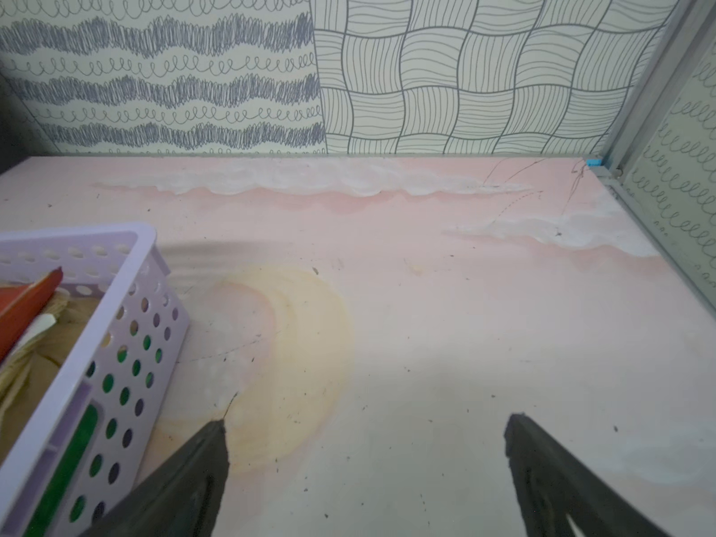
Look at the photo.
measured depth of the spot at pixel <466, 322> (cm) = 22.4
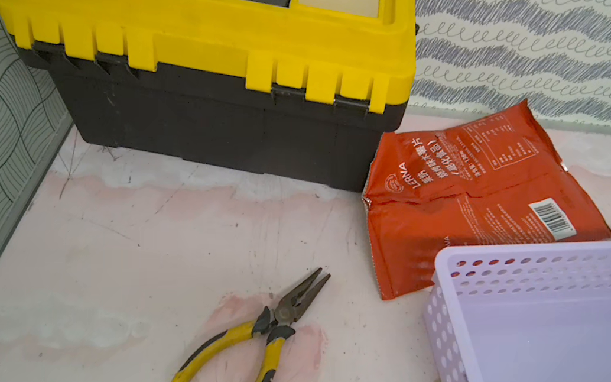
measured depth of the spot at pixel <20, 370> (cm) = 31.3
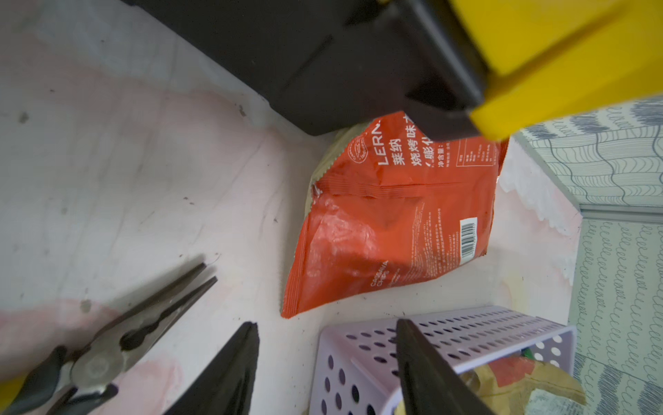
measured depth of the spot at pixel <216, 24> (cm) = 10.1
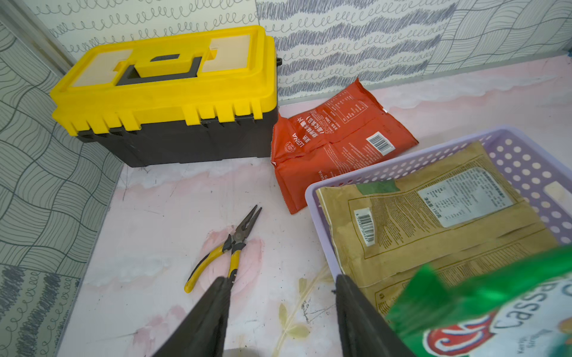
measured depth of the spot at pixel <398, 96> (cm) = 48.3
